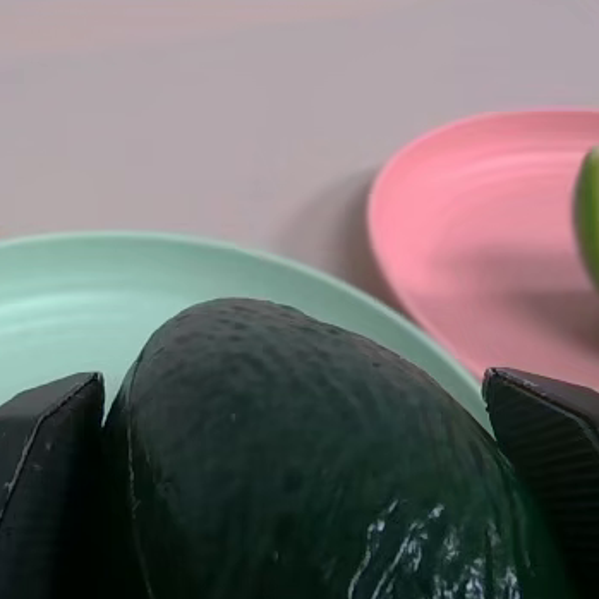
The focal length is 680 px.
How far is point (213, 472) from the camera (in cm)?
6.9
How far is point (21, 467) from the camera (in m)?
0.067
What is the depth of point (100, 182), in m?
0.259
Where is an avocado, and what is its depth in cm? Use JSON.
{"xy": [325, 563], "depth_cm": 6.1}
